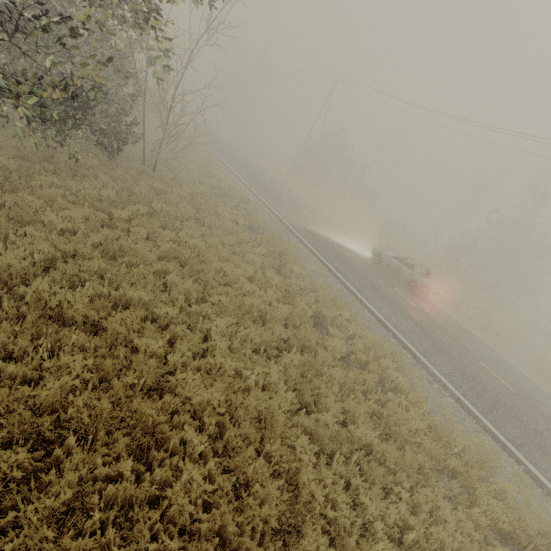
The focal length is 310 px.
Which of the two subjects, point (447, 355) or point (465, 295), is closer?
point (447, 355)

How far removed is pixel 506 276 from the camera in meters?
25.5

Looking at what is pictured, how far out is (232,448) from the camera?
199 inches

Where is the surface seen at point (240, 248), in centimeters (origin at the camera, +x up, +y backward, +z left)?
(104, -1177, 134)

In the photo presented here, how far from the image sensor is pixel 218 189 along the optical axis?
16458mm

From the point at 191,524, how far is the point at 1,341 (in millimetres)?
3820

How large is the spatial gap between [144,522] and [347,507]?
3.01m

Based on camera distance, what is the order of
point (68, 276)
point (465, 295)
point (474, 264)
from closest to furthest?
point (68, 276) → point (465, 295) → point (474, 264)

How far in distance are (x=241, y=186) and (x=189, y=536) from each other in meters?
20.1

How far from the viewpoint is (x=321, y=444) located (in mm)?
5687

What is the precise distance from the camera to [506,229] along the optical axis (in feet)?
80.3

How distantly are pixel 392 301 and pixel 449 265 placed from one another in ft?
51.8

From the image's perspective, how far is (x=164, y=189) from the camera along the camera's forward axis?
43.8 feet

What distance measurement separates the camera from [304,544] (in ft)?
12.7

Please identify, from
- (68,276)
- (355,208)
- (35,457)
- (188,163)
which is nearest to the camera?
(35,457)

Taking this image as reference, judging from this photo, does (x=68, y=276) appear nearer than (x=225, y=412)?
No

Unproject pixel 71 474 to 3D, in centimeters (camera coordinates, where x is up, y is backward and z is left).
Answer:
(-220, -333, 226)

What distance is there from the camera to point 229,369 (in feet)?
20.2

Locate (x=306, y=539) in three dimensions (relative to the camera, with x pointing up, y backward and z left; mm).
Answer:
(-3564, -4018, -420)

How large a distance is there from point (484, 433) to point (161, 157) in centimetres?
1945
